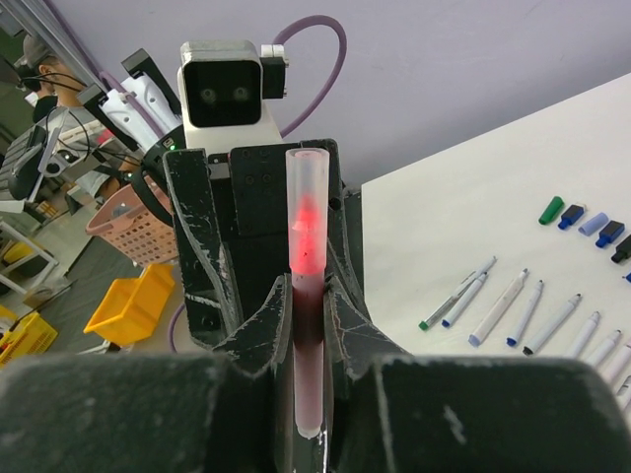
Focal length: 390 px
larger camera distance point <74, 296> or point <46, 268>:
Point <46, 268>.
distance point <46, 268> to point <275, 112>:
466.5 cm.
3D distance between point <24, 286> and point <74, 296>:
115.5 cm.
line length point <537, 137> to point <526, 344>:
36.0 cm.
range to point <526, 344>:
38.3 cm.
